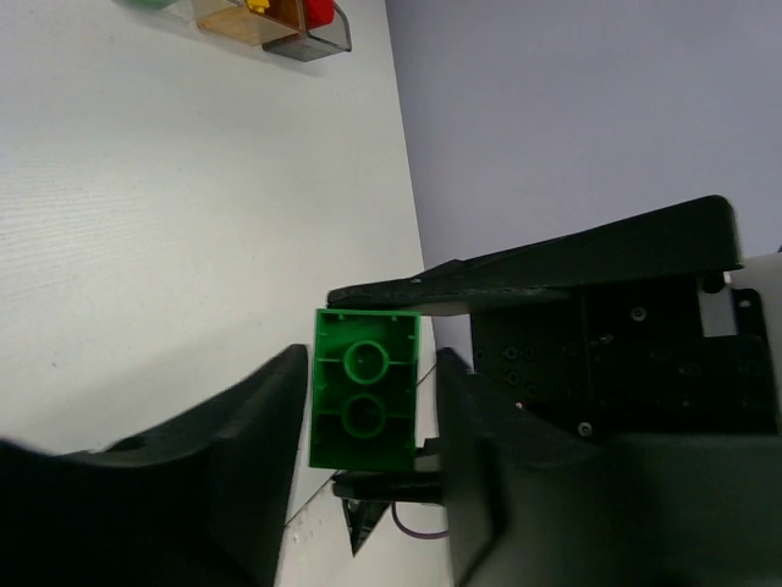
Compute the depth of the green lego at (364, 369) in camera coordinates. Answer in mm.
137 mm
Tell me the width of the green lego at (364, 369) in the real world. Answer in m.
0.029 m
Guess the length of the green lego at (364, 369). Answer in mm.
44 mm
